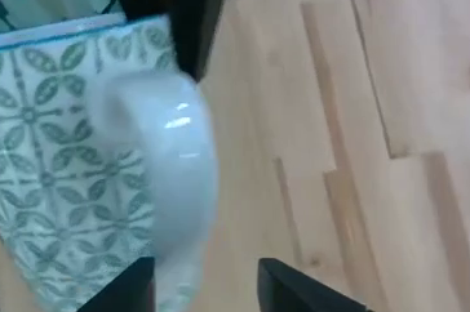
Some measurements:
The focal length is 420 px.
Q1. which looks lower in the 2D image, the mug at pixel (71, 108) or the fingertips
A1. the fingertips

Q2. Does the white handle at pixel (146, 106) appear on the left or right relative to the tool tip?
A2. left

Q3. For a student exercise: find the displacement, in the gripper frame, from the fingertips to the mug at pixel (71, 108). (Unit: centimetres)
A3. left: 3.9 cm, up: 4.0 cm and forward: 2.0 cm

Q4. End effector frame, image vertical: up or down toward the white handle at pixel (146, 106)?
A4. up

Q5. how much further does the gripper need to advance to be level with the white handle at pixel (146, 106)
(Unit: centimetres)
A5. roughly 0.5 cm

